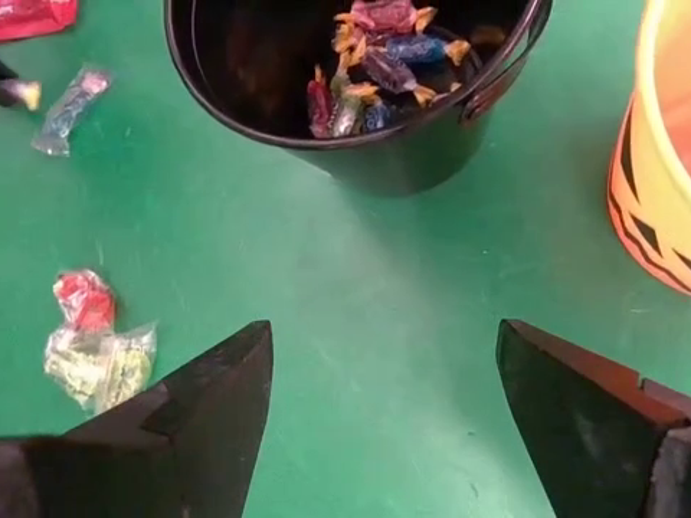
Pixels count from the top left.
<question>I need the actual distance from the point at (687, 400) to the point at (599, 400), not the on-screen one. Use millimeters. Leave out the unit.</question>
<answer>12</answer>
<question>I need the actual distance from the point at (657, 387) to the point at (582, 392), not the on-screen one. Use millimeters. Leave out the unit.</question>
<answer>11</answer>
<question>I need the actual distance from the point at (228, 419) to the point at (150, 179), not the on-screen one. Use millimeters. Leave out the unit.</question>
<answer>282</answer>
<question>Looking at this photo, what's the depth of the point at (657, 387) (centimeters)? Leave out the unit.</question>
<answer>7.2</answer>
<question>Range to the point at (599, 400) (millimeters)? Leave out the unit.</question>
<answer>70</answer>
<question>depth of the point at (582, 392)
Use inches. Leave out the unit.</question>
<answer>2.9</answer>
